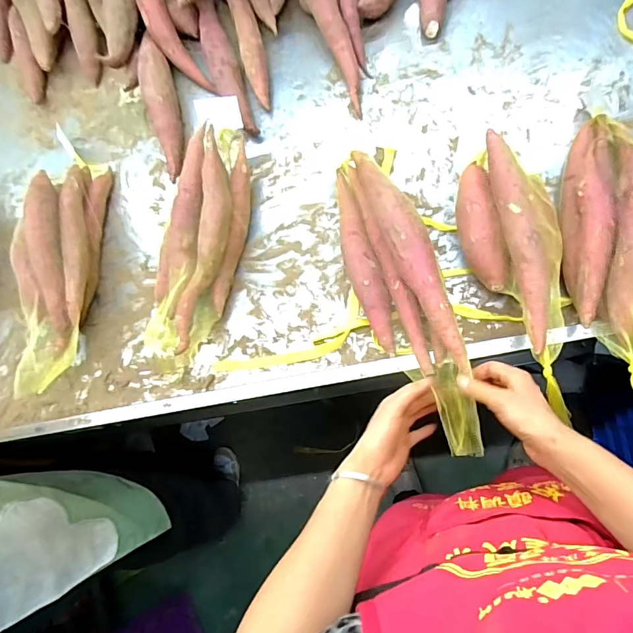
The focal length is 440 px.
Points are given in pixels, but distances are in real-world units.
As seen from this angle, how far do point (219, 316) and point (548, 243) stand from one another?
0.445 meters

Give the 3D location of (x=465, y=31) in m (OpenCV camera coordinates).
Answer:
(0.223, -0.414, 0.674)

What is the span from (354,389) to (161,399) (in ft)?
2.555

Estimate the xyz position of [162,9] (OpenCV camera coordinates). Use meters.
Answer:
(-0.226, -0.458, 0.747)

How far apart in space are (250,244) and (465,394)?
1.267 feet

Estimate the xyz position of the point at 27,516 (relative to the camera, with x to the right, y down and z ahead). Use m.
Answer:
(-0.430, 0.305, 0.679)

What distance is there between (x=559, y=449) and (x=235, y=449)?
117.5 centimetres

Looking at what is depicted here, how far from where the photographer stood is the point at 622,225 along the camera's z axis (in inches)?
18.98

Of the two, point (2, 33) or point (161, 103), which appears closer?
point (161, 103)

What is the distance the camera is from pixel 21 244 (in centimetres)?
68.5

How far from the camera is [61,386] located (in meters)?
0.712

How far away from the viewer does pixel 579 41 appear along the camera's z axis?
0.628m

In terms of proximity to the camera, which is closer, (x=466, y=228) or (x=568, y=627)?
(x=568, y=627)

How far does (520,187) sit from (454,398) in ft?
0.841

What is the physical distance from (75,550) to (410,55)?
91.9 centimetres

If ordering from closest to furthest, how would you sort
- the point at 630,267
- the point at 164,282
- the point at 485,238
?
the point at 630,267, the point at 485,238, the point at 164,282

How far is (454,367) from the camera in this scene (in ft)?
1.660

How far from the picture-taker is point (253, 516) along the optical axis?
1.344m

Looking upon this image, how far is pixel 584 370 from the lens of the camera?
114.5 cm

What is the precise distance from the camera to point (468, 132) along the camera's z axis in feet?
2.079

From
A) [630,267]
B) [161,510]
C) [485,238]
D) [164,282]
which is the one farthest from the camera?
[161,510]

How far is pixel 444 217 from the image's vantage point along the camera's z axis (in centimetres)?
62.0
